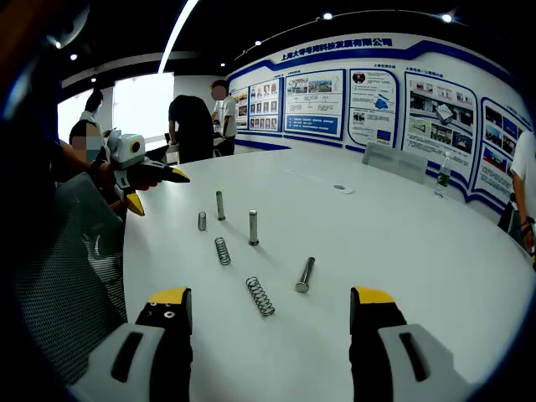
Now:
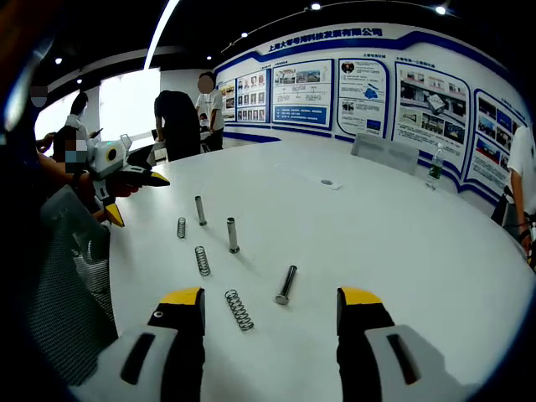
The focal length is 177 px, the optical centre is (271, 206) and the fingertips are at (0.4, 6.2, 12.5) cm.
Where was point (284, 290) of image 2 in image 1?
[303, 278]
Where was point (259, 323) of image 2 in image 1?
[279, 310]
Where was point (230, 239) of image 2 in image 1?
[251, 232]
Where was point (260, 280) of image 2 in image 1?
[280, 270]
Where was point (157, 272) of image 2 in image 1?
[176, 260]
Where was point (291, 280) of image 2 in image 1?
[309, 271]
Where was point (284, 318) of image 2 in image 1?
[303, 306]
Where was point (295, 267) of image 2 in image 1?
[313, 259]
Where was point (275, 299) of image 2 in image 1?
[296, 286]
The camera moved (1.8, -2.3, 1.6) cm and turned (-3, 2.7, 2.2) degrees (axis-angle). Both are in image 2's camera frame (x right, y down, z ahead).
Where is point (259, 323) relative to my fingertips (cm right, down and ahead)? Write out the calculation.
In image 1: (279, 310)
Lens distortion: too large to triangulate
Depth by eye ≈ 16.4 cm
Right of the camera ≈ -1.3 cm
Down from the camera ≈ 12.9 cm
From the fingertips = (right, down, depth) - fingertips = (-1.3, 12.9, 16.4) - (0.4, 6.2, 12.5) = (-1.7, 6.7, 3.9) cm
Between the fingers? no
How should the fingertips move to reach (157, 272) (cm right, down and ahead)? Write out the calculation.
In image 1: (176, 260)
Lens distortion: too large to triangulate
Depth by eye ≈ 21.3 cm
Right of the camera ≈ -17.1 cm
Down from the camera ≈ 10.0 cm
From the fingertips = (right, down, depth) - fingertips = (-17.1, 10.0, 21.3) - (0.4, 6.2, 12.5) = (-17.5, 3.8, 8.8) cm
Between the fingers? no
